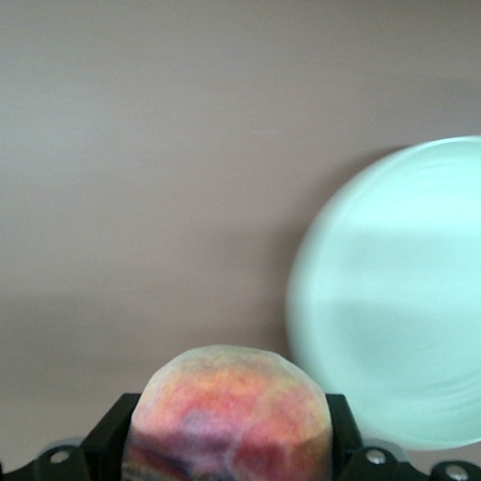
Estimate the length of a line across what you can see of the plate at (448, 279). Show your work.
True size ~ 22.9 cm
Opposite edges: (445, 139), (445, 448)
Size in the image = 448 - 139 = 309 px
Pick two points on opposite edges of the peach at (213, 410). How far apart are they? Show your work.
True size ~ 6.2 cm
Opposite edges: (145, 387), (329, 451)
Size in the image = sqrt((329 - 145)**2 + (451 - 387)**2) = 195 px
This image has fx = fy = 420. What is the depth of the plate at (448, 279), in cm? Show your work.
Depth = focal length * true size / size in the image = 420 * 22.9 / 309 = 31.1 cm
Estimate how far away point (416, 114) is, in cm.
29.1
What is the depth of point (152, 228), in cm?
28.9
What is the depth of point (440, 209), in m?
0.300
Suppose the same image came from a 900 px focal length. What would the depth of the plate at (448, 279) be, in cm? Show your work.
Depth = focal length * true size / size in the image = 900 * 22.9 / 309 = 66.7 cm
